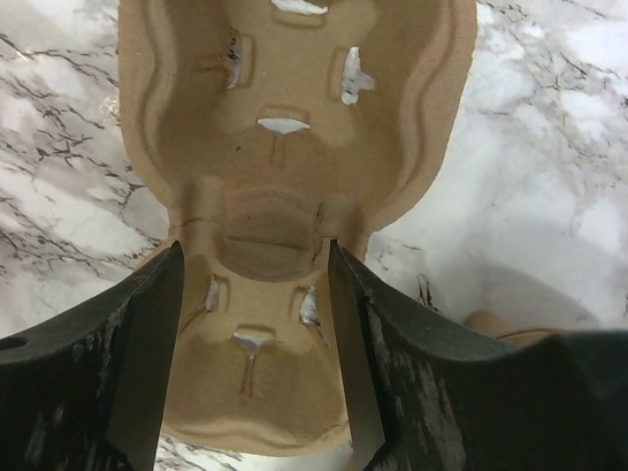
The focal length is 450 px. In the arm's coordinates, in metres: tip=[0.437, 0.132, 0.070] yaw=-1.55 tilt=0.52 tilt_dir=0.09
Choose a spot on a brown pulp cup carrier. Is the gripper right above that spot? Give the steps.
Brown pulp cup carrier: pixel (297, 50)
Where the gripper would land: (257, 244)
Offset right in the image ~ 0.014 m
Offset up in the image ~ 0.063 m
Image right, in the arm's axes = (cos(yaw), sin(yaw)) = (cos(-1.55), sin(-1.55)) = (0.021, -1.000)
Image up, in the arm's axes = (-sin(yaw), cos(yaw)) = (1.000, 0.021)
Move = offset right * image right + offset up * image up = 0.014 * (0.021, -1.000) + 0.063 * (1.000, 0.021) = (0.063, -0.013) m
Target = tip + move = (0.437, 0.132) + (0.063, -0.013) = (0.500, 0.119) m
Length of the move = sqrt(0.063**2 + (-0.013)**2) = 0.064 m
Lined up (within 0.02 m)? 0.064 >= 0.02, so no
